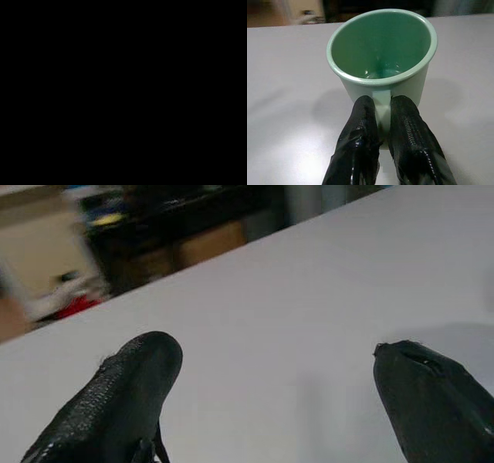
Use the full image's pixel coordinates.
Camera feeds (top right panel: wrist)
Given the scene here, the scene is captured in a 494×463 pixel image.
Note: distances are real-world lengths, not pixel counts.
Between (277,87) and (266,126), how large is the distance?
0.304 ft

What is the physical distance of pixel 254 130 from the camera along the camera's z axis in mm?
226

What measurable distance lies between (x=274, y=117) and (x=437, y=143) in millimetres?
256

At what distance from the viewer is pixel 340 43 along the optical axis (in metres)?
0.135

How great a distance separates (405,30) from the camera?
0.451 feet

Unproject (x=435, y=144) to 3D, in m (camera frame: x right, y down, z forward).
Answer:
(0.025, 0.021, 0.061)

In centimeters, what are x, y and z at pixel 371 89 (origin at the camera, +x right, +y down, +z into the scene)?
(0.0, -0.1, 9.7)

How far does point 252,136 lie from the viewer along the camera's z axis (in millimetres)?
220

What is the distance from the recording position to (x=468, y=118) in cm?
24.1

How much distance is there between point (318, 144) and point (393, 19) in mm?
179

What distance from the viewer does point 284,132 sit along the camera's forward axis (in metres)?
0.224

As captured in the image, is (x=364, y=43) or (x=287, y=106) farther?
(x=287, y=106)

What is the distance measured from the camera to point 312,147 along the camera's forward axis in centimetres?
20.8

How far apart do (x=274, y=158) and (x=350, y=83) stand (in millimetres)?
170

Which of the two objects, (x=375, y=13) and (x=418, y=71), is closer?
(x=418, y=71)

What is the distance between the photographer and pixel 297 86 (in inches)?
11.82

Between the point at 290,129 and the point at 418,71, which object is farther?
the point at 290,129

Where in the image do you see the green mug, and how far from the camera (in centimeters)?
[382, 57], 17.8 centimeters
